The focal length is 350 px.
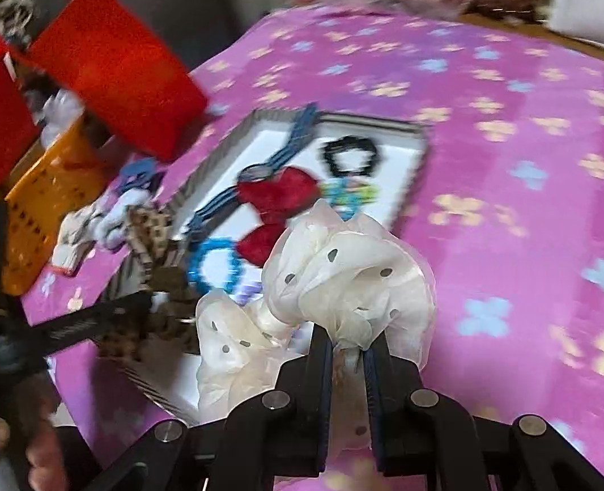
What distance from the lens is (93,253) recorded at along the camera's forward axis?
0.404 metres

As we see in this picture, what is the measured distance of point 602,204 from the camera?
248mm

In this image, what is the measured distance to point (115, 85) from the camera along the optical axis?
1.148 feet

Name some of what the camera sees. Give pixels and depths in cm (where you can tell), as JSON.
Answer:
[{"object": "tray", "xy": [407, 178]}, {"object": "cream dotted scrunchie", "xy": [348, 277], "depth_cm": 11.1}]

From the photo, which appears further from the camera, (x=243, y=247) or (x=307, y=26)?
(x=307, y=26)

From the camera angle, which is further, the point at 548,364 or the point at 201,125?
the point at 201,125

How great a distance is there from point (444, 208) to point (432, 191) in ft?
0.081

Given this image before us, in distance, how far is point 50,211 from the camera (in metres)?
0.424

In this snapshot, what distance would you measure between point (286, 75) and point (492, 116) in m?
0.347

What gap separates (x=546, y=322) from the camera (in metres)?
0.211

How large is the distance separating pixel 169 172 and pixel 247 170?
0.149m

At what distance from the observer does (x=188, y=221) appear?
37.9 cm

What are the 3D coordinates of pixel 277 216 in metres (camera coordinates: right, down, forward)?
(-0.023, -0.027, 0.324)

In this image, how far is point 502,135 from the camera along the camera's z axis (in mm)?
335

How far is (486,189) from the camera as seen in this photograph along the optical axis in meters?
0.299

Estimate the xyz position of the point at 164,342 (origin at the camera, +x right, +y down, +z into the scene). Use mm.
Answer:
(-126, 86, 291)

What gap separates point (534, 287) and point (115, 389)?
37.9 cm

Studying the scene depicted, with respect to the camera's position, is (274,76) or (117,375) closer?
(117,375)
